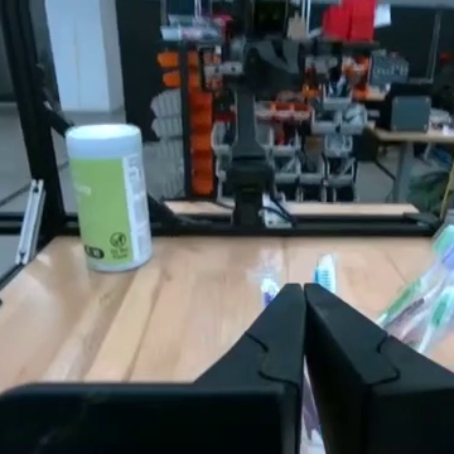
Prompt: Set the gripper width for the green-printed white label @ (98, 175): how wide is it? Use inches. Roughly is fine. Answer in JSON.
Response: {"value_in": 3}

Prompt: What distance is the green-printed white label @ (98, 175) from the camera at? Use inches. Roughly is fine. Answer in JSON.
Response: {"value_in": 22}

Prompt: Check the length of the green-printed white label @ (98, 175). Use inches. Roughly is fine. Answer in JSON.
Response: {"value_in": 6}

